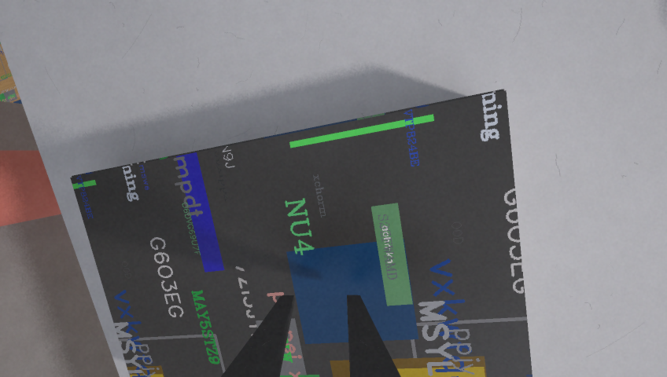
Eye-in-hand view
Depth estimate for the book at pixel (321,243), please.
13.8cm from the camera.

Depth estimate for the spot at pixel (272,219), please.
14.1cm from the camera.

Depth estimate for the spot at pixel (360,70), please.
14.9cm from the camera.

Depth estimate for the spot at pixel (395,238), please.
13.1cm from the camera.

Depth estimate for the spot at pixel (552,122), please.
13.8cm from the camera.

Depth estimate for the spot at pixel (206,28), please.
16.0cm from the camera.

